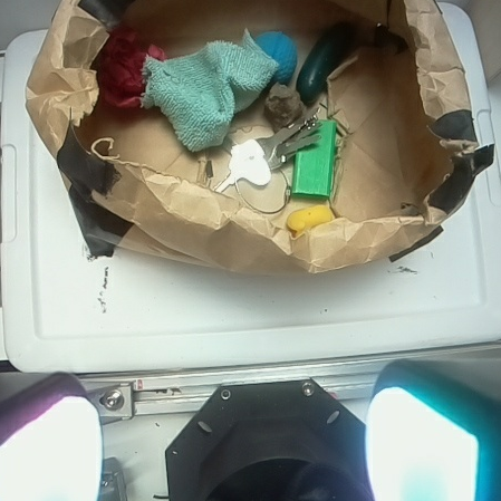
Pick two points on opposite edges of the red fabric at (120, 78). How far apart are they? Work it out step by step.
True span ≈ 5.1 cm
Edges: (107, 104), (140, 41)
Apparent span = sqrt((140 - 107)^2 + (104 - 41)^2) = 71 px
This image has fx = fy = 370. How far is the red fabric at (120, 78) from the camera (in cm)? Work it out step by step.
Depth = focal length * true span / apparent span = 370 * 5.1 / 71 = 26.6 cm
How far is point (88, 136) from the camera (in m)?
0.284
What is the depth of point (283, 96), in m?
0.269
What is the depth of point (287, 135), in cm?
28.5
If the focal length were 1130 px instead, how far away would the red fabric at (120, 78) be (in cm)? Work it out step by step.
Depth = focal length * true span / apparent span = 1130 * 5.1 / 71 = 81.2 cm
